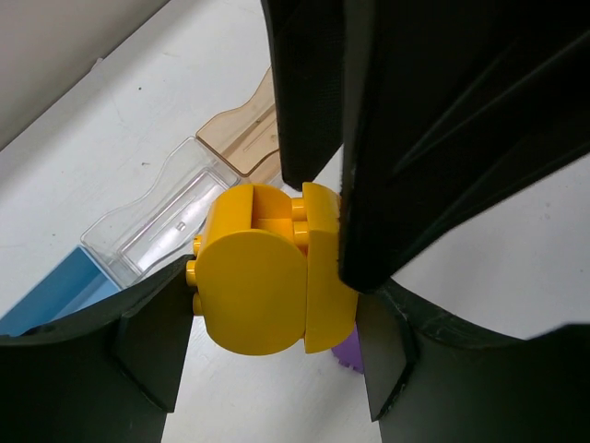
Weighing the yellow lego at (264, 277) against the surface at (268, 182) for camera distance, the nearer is the yellow lego at (264, 277).
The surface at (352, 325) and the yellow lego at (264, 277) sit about 0.042 metres from each other.
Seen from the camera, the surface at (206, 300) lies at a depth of 0.128 metres.
